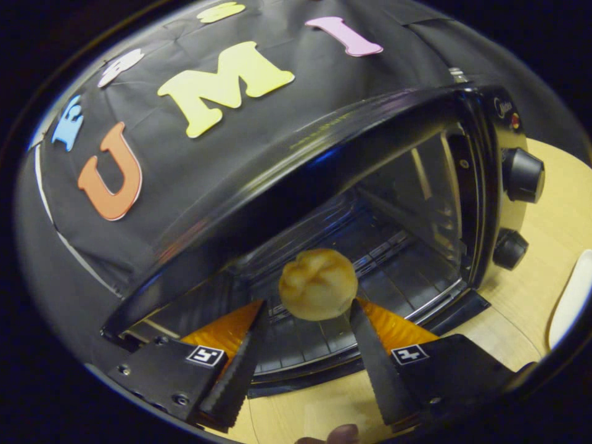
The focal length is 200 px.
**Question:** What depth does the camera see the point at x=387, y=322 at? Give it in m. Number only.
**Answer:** 0.099

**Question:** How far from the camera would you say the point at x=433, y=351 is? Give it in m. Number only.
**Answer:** 0.054

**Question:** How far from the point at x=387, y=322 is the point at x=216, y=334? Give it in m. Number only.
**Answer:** 0.106

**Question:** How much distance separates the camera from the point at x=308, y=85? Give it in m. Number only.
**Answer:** 0.420

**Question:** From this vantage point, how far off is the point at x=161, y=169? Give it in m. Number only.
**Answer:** 0.442

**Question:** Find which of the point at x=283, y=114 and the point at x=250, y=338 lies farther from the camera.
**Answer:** point at x=283, y=114

